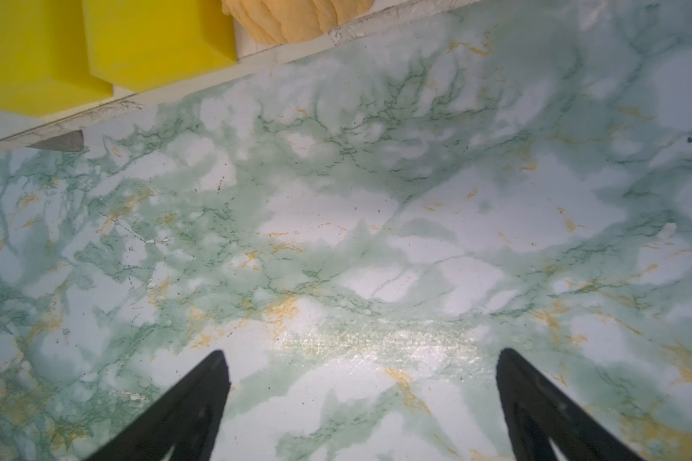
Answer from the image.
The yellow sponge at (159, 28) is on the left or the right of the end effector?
left
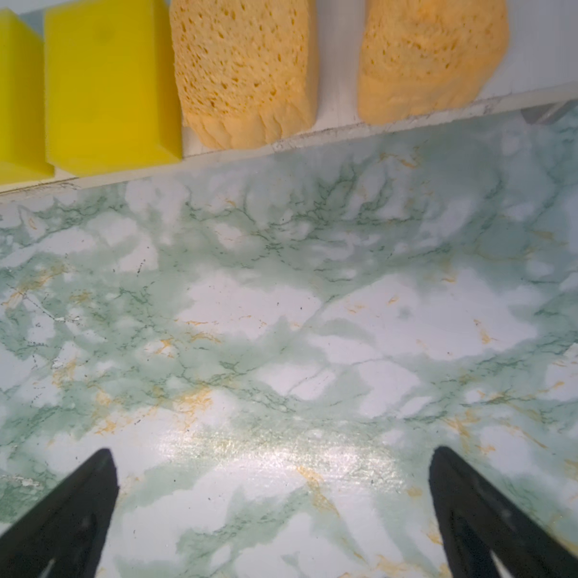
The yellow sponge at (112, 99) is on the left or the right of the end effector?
left
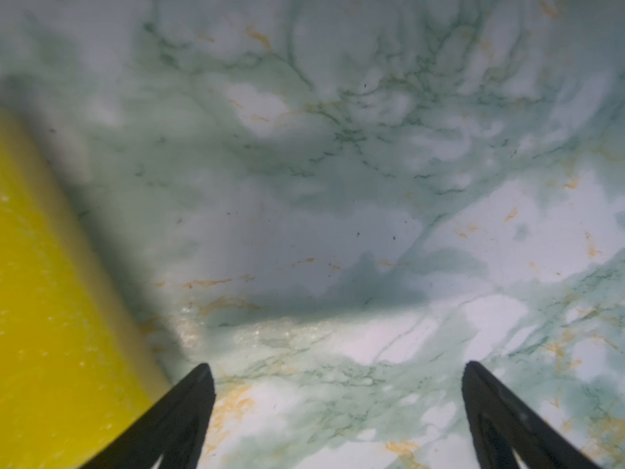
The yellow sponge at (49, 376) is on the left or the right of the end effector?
left
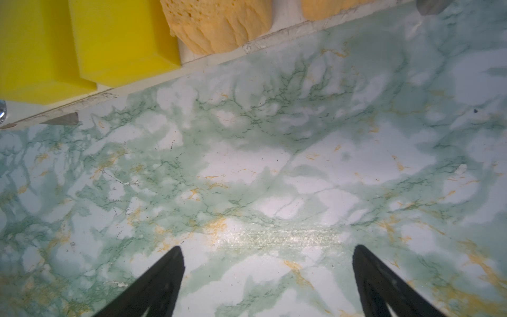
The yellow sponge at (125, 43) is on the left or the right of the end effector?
left
